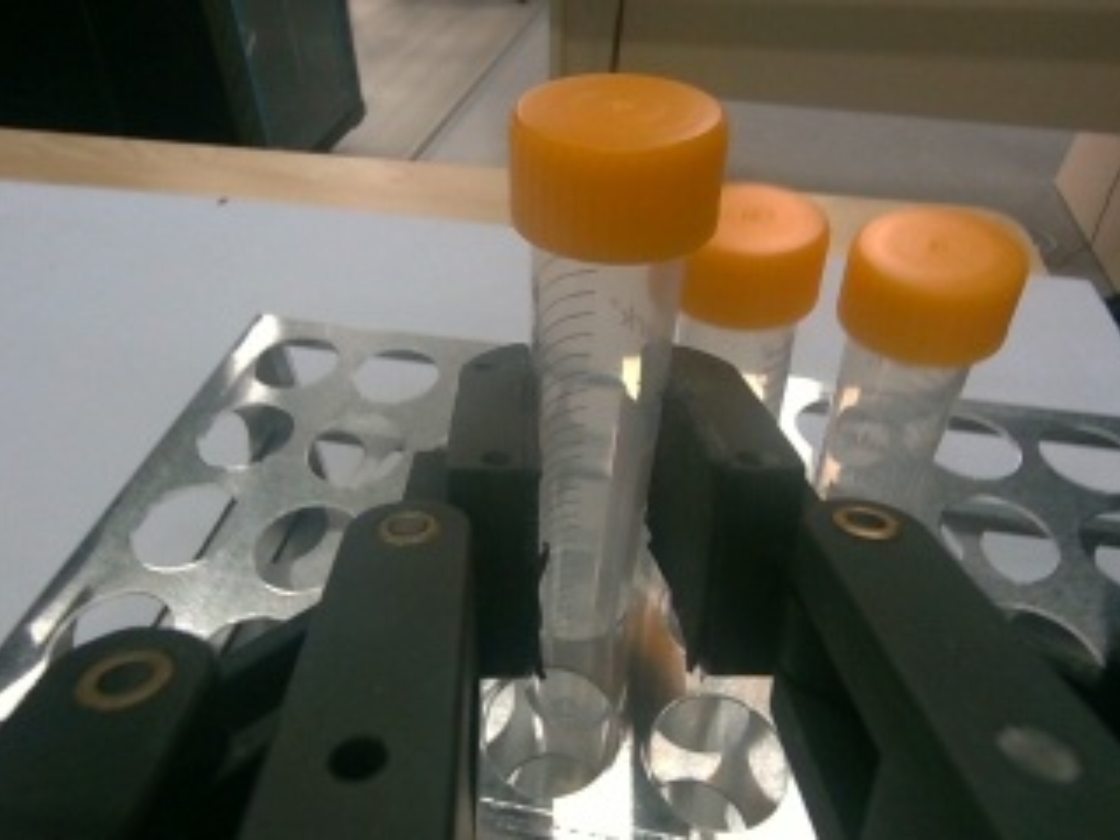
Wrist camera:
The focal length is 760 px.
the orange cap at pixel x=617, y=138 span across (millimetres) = 18
